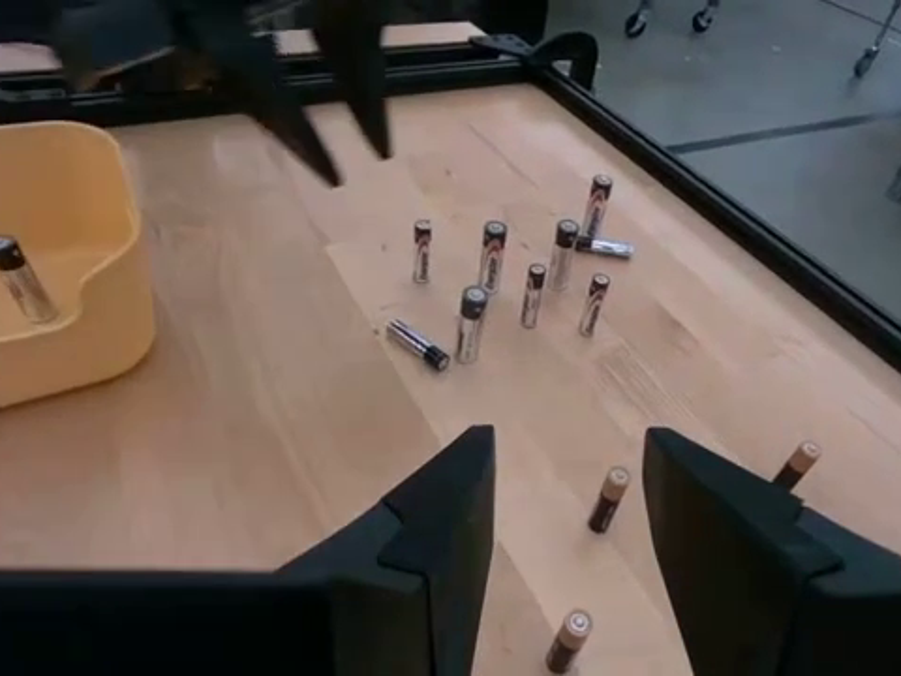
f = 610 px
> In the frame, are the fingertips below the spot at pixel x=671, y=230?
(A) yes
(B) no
A
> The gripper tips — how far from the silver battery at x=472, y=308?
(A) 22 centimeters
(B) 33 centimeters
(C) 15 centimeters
A
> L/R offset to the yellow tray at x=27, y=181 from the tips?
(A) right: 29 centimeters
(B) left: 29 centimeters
B
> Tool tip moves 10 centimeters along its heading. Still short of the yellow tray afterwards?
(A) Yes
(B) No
A
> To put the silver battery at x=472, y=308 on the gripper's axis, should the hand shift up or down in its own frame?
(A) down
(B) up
A
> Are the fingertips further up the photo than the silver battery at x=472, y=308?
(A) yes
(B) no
B
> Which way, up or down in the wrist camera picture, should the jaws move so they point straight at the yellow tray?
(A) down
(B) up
B
